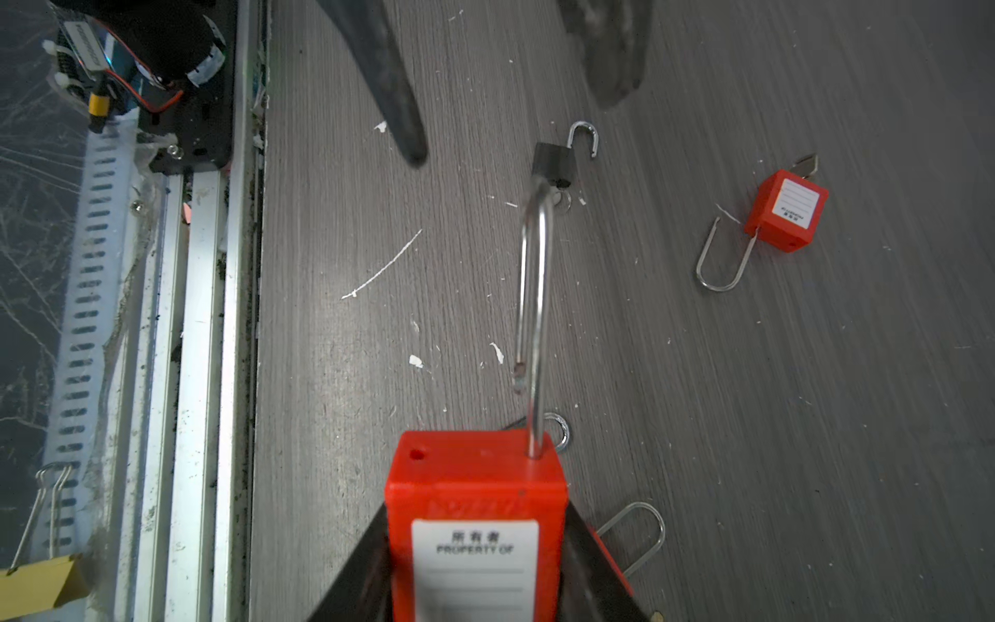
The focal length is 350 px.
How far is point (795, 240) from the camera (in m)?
0.260
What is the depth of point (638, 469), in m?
0.240
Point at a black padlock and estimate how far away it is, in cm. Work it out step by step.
Position in the image: (554, 165)
Edges: (532, 162), (576, 169)
Span in the image = √((576 - 532)² + (169 - 162)²) = 45 px
True span ≈ 3.5 cm
Distance from the camera = focal length · true span / span in the image = 350 · 3.5 / 45 = 27.2 cm
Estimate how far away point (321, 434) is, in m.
0.247
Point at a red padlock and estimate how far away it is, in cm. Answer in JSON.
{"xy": [785, 214], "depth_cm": 25.9}
